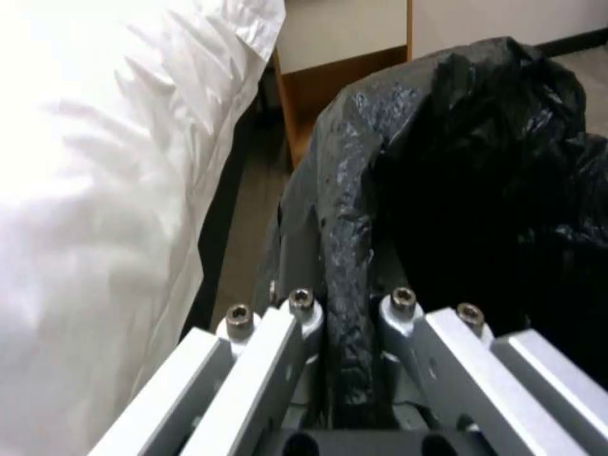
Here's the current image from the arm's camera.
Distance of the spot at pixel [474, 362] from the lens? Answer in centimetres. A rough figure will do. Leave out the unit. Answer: 7
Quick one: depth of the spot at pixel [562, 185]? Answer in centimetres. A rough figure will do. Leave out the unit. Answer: 18
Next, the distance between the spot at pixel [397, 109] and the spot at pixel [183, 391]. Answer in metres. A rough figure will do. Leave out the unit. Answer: 0.10
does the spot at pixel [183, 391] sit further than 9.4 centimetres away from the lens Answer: no
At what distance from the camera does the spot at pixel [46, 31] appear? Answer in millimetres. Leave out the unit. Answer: 275
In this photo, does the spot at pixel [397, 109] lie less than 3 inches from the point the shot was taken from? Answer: no
